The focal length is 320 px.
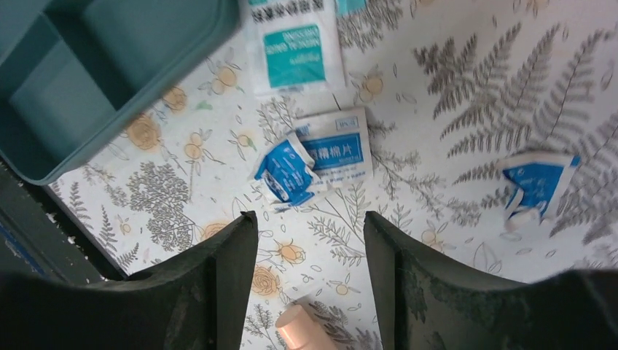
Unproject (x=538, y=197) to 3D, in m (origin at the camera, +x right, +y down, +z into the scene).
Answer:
(0.130, 0.011, 0.180)

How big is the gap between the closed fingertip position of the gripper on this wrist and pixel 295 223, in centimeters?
8.2

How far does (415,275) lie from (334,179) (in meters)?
0.130

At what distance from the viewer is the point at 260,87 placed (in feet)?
0.665

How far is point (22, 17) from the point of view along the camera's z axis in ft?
0.734

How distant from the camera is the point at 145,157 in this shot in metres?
0.240

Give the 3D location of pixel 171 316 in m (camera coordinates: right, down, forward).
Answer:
(-0.027, 0.027, 0.060)

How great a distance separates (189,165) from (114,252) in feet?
0.407

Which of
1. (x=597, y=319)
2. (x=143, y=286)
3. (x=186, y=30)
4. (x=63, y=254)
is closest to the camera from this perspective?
(x=597, y=319)

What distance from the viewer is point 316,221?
0.225m

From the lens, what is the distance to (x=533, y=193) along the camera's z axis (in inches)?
7.03

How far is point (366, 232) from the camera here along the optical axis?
0.143 m

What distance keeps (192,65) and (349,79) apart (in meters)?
0.100

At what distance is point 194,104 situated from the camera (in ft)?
0.714

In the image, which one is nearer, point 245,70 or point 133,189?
point 245,70

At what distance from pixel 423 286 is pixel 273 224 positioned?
173 mm

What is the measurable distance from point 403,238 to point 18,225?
1.195 feet

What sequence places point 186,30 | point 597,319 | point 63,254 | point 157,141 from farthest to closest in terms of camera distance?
1. point 63,254
2. point 157,141
3. point 186,30
4. point 597,319

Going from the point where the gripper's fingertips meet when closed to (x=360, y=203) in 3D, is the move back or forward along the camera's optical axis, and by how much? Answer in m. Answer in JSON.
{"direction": "forward", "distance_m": 0.065}

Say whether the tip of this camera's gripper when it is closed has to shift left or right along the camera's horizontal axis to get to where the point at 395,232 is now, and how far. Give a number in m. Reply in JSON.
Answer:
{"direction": "right", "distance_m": 0.030}

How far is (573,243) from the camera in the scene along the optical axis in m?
0.191

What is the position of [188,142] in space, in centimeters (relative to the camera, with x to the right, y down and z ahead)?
(-9.0, -2.6, 22.8)

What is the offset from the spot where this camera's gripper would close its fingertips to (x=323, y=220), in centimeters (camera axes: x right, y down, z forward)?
(0.9, 1.1, 7.5)

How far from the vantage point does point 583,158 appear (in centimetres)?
17.6

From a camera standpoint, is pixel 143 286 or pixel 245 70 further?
pixel 245 70

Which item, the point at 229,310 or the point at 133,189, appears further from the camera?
the point at 133,189

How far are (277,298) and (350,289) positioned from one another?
6.2cm
